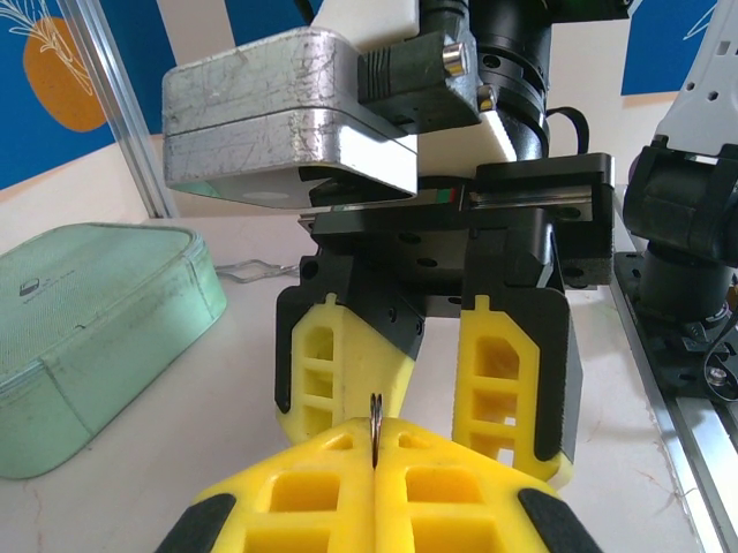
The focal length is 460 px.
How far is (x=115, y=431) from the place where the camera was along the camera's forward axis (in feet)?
1.21

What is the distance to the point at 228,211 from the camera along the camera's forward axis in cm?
83.2

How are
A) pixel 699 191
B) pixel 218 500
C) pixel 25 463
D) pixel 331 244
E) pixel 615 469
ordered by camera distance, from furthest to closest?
1. pixel 25 463
2. pixel 699 191
3. pixel 615 469
4. pixel 331 244
5. pixel 218 500

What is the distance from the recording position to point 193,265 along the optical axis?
44.6 centimetres

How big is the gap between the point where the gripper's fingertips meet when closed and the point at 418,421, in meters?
0.26

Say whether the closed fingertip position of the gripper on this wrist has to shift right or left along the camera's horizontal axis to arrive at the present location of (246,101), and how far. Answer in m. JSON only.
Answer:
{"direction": "left", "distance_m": 0.023}

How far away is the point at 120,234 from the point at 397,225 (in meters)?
0.46

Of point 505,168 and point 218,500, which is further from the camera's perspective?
point 505,168

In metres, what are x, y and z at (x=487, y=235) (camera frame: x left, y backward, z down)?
(-0.030, -0.117, -0.010)

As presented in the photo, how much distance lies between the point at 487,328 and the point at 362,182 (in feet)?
0.15

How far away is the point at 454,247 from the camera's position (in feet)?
0.43

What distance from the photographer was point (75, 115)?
27.50 inches

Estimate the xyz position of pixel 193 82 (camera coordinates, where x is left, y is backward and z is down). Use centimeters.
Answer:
(3.4, -8.6, -3.7)

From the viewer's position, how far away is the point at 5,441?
318 mm

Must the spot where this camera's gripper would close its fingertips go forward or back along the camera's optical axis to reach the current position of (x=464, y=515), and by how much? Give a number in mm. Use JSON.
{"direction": "back", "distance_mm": 34}

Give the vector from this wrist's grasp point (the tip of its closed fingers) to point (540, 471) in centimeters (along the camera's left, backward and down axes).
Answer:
(-3.7, -0.9, 1.0)

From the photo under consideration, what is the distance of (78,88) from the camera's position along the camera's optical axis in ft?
2.31

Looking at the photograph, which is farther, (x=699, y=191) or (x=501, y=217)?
(x=699, y=191)

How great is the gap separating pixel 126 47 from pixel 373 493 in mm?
863

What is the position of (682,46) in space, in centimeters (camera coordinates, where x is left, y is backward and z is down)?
(-38.0, -54.6, -27.9)

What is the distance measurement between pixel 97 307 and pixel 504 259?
368 mm

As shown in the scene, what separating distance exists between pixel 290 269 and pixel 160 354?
0.19 metres

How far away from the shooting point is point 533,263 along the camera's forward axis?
4.27 inches

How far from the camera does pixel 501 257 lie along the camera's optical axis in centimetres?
11.2

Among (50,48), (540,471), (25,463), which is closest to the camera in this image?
(540,471)

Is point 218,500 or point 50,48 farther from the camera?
point 50,48

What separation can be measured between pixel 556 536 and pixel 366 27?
8.3 centimetres
